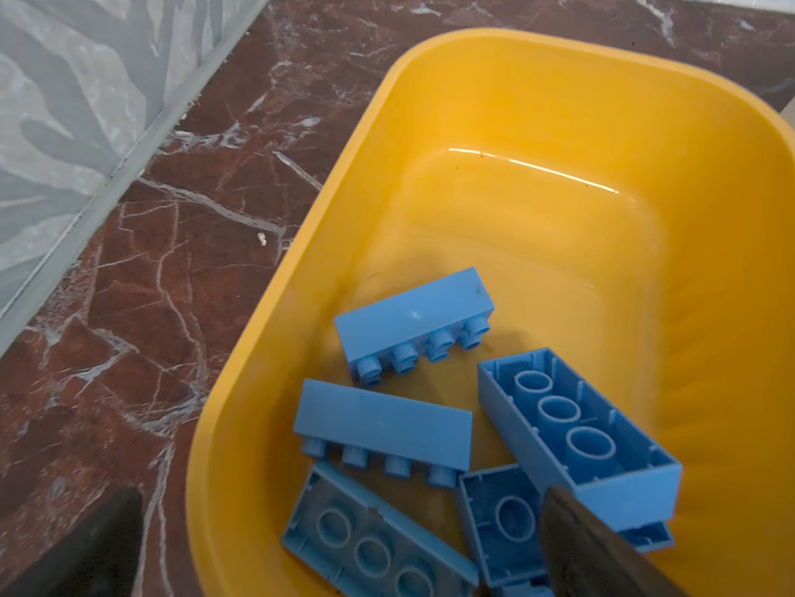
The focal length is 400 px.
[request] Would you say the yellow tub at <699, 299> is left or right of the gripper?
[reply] Right.
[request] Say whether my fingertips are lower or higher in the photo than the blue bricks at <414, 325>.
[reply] Lower.
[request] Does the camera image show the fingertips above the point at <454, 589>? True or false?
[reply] True.
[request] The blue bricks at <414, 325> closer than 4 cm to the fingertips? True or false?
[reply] False.
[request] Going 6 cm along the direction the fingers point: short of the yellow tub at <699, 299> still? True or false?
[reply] True.
